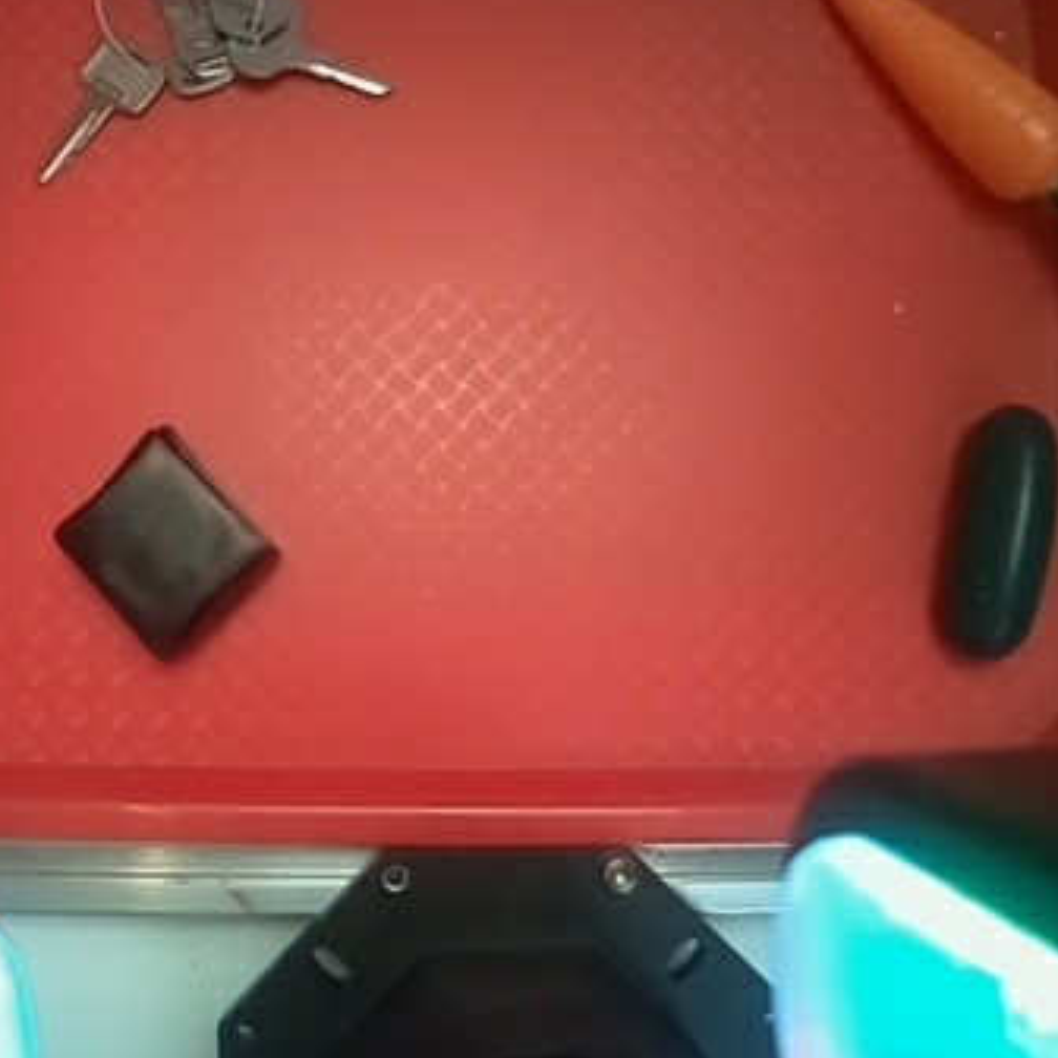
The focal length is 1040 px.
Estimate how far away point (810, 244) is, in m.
0.309
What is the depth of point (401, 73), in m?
0.311
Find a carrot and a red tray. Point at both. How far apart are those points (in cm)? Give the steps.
Carrot: pixel (987, 111), depth ≈ 29.5 cm
Red tray: pixel (587, 347), depth ≈ 30.5 cm
Offset across the image ≈ 13.7 cm
Depth offset = 30.5 − 29.5 = 1.0 cm
Total distance = √(offset across the image² + depth offset²) = √(13.7² + 1.0²) = 13.7 cm
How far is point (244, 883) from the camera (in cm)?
29.3
